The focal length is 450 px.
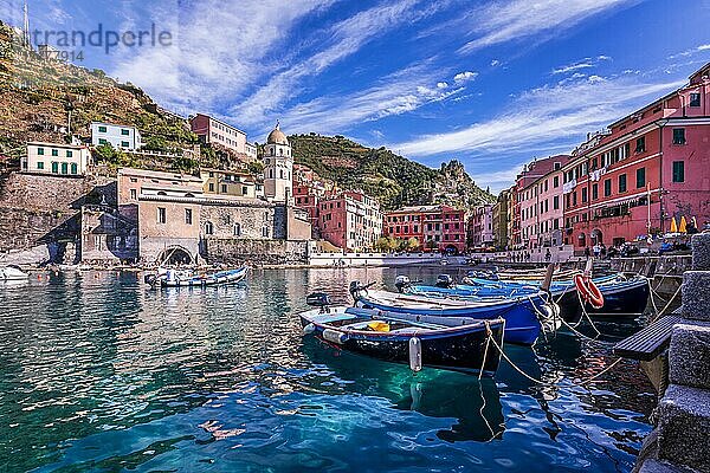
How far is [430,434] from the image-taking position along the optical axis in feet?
26.2

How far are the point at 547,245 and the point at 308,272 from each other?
97.0ft

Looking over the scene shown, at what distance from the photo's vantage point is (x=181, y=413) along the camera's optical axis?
891 cm

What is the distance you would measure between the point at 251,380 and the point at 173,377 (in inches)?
79.0

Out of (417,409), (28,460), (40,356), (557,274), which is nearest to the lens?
(28,460)

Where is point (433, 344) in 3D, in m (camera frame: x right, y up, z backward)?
(1.87, -2.57, -10.65)

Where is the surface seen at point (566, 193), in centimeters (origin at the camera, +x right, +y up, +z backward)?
(2215, 453, -4709)

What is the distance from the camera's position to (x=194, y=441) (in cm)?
765

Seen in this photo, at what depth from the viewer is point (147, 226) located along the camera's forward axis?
63.0m

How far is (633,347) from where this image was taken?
4.75m

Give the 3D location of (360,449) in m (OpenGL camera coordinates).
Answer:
(0.09, -3.52, -7.39)

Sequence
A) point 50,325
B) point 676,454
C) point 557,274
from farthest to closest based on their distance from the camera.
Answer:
1. point 557,274
2. point 50,325
3. point 676,454

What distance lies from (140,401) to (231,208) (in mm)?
64239

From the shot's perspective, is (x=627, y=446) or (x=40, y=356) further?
(x=40, y=356)

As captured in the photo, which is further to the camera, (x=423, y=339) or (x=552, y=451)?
(x=423, y=339)

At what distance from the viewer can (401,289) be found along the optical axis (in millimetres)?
21266

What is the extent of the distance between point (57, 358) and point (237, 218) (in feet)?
197

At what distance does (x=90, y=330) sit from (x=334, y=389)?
1234cm

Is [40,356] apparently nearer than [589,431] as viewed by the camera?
No

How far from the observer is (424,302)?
1645 cm

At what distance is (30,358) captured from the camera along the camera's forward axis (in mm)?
13219

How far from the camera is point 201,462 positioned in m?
6.89

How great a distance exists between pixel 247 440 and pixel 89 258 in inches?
2462
